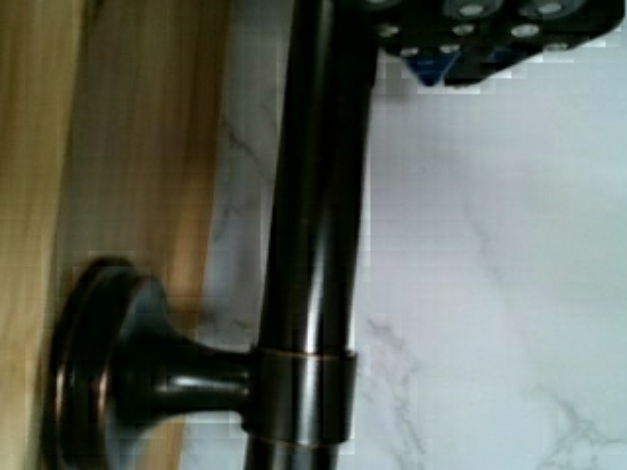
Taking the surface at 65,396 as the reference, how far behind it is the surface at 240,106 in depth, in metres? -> about 0.12 metres
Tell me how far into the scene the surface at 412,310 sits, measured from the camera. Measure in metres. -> about 0.22 metres
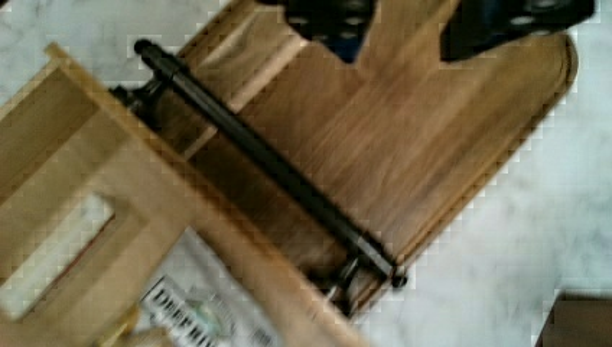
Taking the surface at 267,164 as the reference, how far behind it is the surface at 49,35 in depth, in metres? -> about 0.12 metres
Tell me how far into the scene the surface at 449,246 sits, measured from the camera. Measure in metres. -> about 0.43 metres
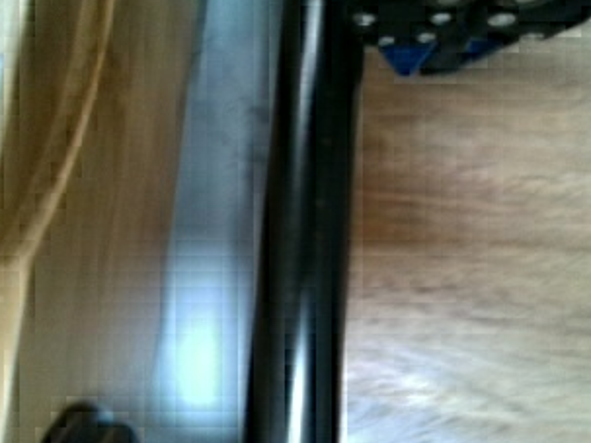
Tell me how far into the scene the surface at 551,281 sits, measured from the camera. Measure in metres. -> about 0.20 metres
